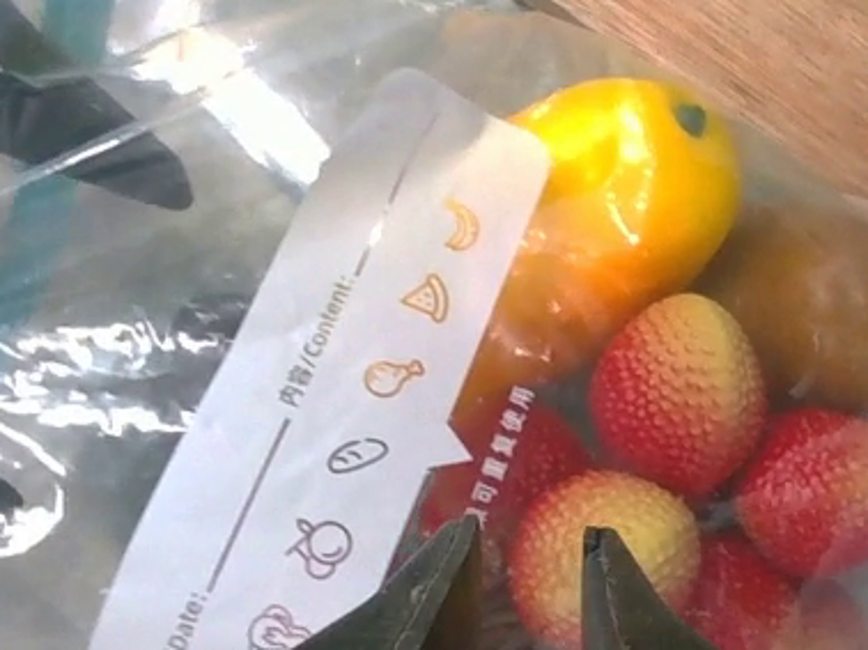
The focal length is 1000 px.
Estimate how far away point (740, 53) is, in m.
0.29
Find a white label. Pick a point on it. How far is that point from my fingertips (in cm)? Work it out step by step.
Where the fingertips would meet: pixel (525, 545), depth ≈ 14.9 cm
White label: pixel (313, 446), depth ≈ 16.8 cm
Forward = object depth - fingertip depth = 16.8 - 14.9 = 1.9 cm
Right of the fingertips ≈ -3.7 cm
Down from the fingertips ≈ -1.4 cm
Total distance = √(forward² + right² + down²) = √(1.9² + (-3.7)² + (-1.4)²) = 4.4 cm
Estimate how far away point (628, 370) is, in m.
0.19
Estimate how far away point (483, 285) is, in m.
0.18
